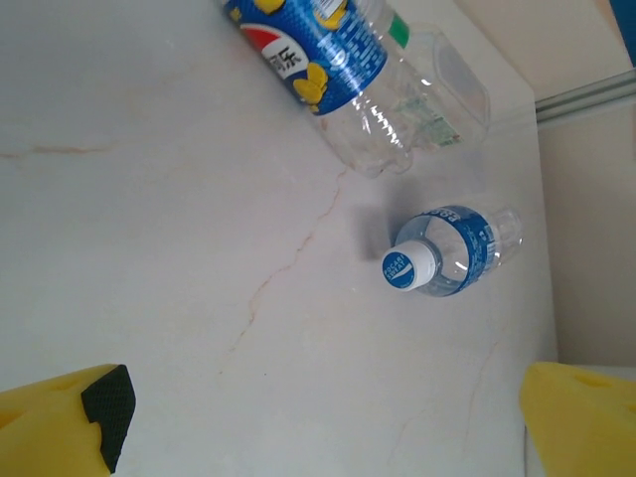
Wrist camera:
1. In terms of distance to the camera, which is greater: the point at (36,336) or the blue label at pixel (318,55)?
blue label at pixel (318,55)
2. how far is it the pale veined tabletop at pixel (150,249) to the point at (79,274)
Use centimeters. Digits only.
3
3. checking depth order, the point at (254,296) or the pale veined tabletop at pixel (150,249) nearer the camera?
pale veined tabletop at pixel (150,249)
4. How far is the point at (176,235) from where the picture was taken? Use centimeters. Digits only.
19
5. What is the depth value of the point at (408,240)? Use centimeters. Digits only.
27
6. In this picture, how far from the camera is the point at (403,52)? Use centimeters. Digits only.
27
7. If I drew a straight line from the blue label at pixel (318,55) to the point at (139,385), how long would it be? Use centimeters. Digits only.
18
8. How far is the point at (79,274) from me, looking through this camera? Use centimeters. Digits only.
16
